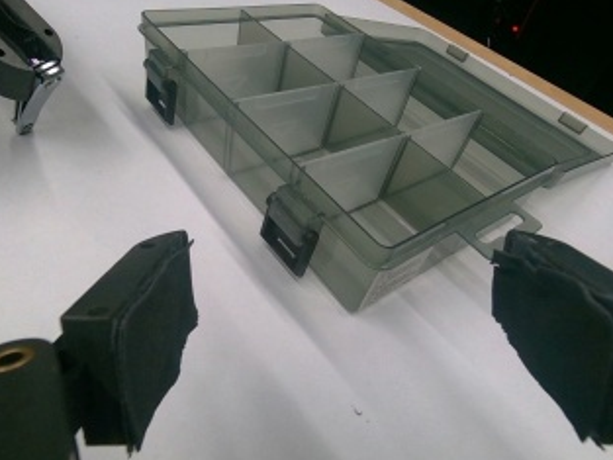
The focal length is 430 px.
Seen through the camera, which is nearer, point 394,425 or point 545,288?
point 545,288

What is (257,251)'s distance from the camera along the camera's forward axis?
18.4cm

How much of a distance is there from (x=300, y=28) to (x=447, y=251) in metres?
0.195

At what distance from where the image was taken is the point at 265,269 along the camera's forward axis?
17.8 cm

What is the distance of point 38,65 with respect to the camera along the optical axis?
17.0cm

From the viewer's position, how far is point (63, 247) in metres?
0.165

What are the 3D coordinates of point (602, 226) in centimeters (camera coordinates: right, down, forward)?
(17.7, -0.2, 25.3)

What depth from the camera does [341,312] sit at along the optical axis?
0.172 m

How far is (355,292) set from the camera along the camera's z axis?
6.42 inches

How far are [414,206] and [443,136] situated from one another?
0.140 ft

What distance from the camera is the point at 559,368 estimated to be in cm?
7.4

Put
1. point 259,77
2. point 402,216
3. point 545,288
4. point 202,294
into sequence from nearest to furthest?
1. point 545,288
2. point 202,294
3. point 402,216
4. point 259,77

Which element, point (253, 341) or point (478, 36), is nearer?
point (253, 341)

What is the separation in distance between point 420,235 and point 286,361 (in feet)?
0.213

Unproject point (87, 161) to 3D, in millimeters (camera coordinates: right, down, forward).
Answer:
(-104, -33, 201)

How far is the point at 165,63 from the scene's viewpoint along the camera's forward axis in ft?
0.699

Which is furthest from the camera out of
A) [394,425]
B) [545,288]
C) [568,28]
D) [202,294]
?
[568,28]

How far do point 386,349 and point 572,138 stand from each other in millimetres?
252

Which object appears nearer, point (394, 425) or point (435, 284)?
point (394, 425)

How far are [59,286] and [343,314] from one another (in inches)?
4.19

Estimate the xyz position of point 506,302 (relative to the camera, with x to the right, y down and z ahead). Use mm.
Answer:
(42, 15, 88)

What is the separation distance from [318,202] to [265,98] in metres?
0.068

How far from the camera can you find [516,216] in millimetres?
194
